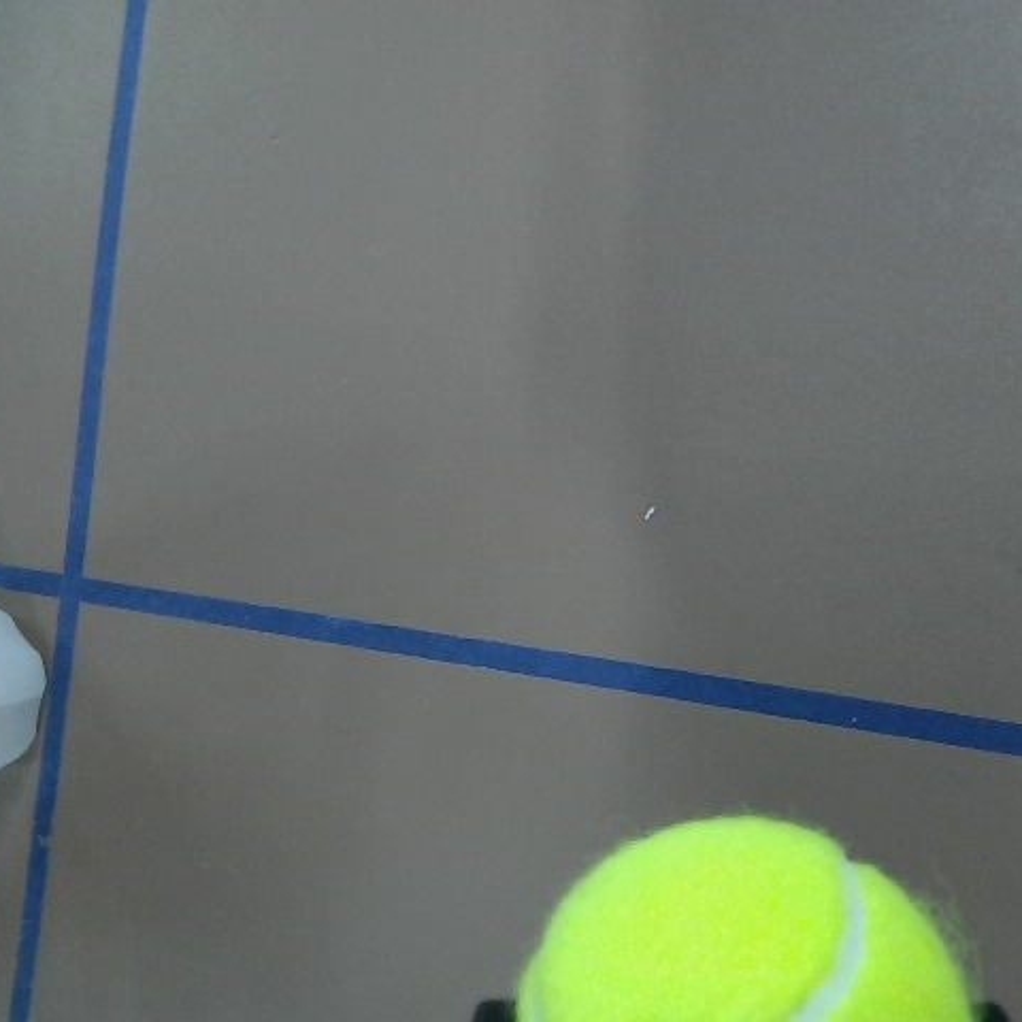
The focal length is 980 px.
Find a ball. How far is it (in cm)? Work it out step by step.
Pixel: (727, 916)
Opposite edges: (552, 918), (931, 918)
Size in pixels = 931 - 552 = 379 px
True size ~ 5.7 cm
Distance = focal length * true size / size in pixels = 980 * 5.7 / 379 = 14.7 cm
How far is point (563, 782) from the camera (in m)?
0.34
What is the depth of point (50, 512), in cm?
40.7
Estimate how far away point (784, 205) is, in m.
0.33
